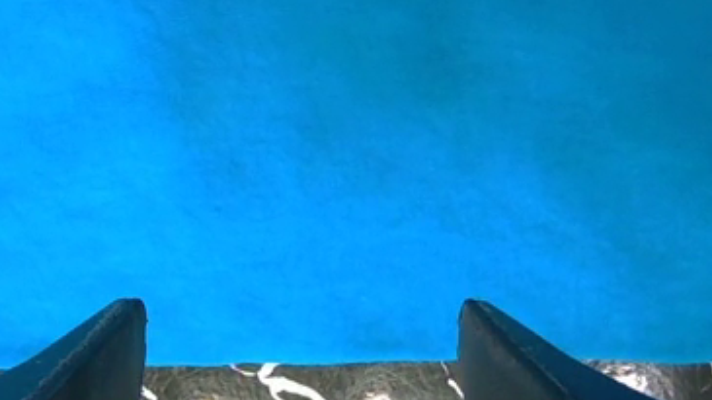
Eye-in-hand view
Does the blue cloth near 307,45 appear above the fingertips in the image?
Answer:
yes
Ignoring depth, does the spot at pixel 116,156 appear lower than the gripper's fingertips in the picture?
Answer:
no
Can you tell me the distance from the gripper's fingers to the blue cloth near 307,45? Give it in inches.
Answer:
2.5
